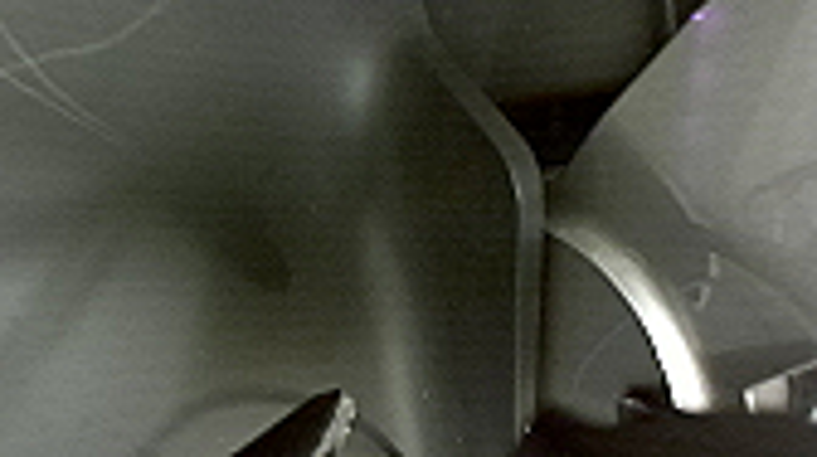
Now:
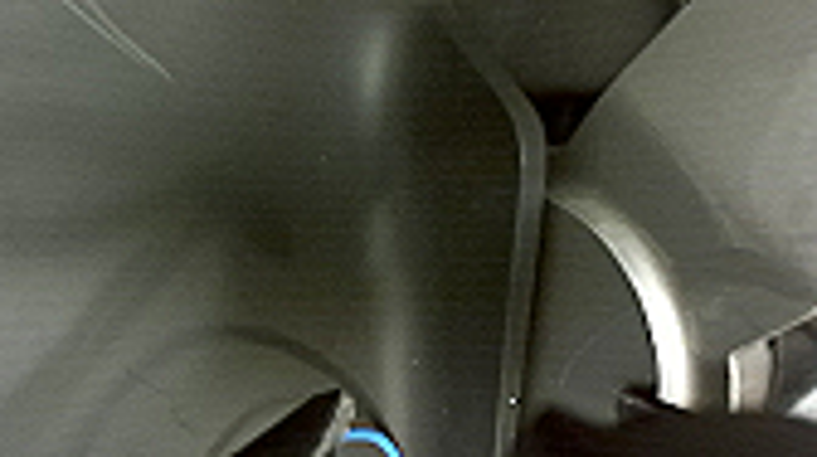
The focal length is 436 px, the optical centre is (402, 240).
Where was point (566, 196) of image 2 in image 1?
[561, 224]
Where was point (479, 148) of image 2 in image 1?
[472, 187]
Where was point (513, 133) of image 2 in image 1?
[506, 173]
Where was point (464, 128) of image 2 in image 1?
[455, 167]
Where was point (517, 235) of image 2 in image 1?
[519, 273]
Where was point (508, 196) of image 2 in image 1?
[506, 235]
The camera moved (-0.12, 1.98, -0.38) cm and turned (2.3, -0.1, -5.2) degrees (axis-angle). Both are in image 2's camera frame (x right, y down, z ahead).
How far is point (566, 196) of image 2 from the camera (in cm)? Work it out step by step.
In image 1: (561, 224)
Lens distortion: small
With the camera's turn undone = (561, 224) rotated by (-2.3, 0.1, 5.2) degrees = (562, 256)
Disparity in y = 256 - 196 = 60 px
Pixels from centre = 256 - 240 = 16 px
Depth = (focal length * move down - pixels from centre * move ahead) / disparity = (436 * 1.98 - 16 * (-0.38)) / 60 = (863.28 - (-6.08)) / 60 = 869.36 / 60 = 14.5 cm
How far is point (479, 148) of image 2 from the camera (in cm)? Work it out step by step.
In image 1: (472, 187)
Lens distortion: small
With the camera's turn undone = (472, 187) rotated by (-2.3, 0.1, 5.2) degrees = (476, 211)
Disparity in y = 211 - 148 = 63 px
Pixels from centre = 211 - 240 = -29 px
Depth = (focal length * move down - pixels from centre * move ahead) / disparity = (436 * 1.98 - (-29) * (-0.38)) / 63 = (863.28 - 11.02) / 63 = 852.26 / 63 = 13.5 cm
